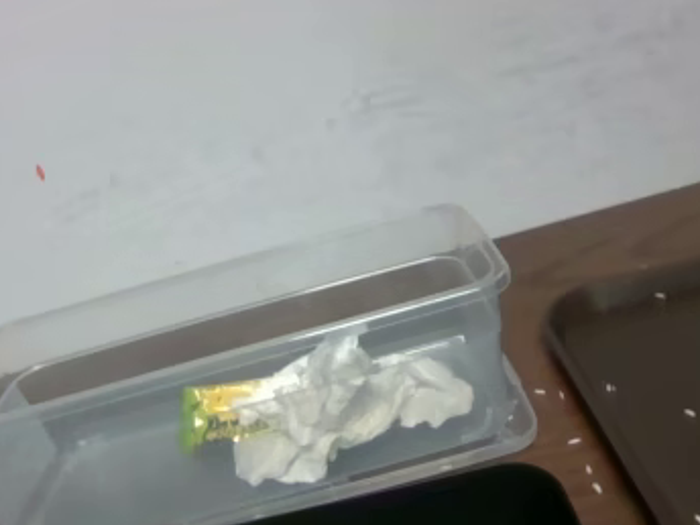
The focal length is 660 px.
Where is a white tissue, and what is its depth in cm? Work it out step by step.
Pixel: (336, 397)
Edge pixels: (235, 449), (432, 360)
Size in pixels = √((432 - 235)² + (449 - 360)²) = 216 px
Actual size ≈ 12.0 cm
Depth = focal length · actual size / size in pixels = 660 · 12.0 / 216 = 36.7 cm
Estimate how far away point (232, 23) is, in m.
0.516
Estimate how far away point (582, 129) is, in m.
0.588
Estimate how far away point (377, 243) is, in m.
0.432
